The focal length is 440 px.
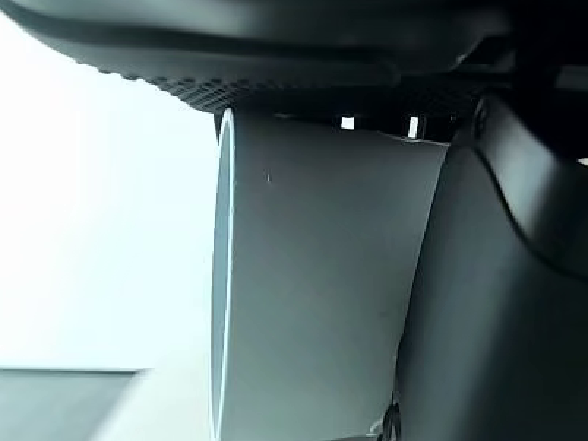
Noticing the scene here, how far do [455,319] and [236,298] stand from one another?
0.042 m

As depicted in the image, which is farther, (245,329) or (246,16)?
(245,329)

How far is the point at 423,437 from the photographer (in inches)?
3.07

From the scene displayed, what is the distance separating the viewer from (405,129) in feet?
0.313

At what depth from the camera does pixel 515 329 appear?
5.9 cm

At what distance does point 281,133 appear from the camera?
0.090m

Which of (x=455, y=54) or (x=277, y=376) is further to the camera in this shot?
(x=277, y=376)

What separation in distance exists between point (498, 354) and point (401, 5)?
1.91 inches

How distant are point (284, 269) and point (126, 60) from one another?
45 millimetres

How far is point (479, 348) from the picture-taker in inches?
2.48

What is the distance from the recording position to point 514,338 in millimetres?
59

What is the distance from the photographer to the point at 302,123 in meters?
0.091

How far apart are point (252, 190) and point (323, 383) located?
0.042 m

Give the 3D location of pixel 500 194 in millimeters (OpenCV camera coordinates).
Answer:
(28, -3, 57)

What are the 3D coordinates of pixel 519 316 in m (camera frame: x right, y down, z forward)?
(0.031, 0.013, 0.058)

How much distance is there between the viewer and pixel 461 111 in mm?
80

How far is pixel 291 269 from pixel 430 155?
0.123 feet

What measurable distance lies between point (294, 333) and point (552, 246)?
0.053m

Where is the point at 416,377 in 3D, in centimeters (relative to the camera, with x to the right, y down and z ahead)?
(2.3, 2.9, 8.1)

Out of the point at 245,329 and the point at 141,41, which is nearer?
the point at 141,41

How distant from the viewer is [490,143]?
0.059 meters
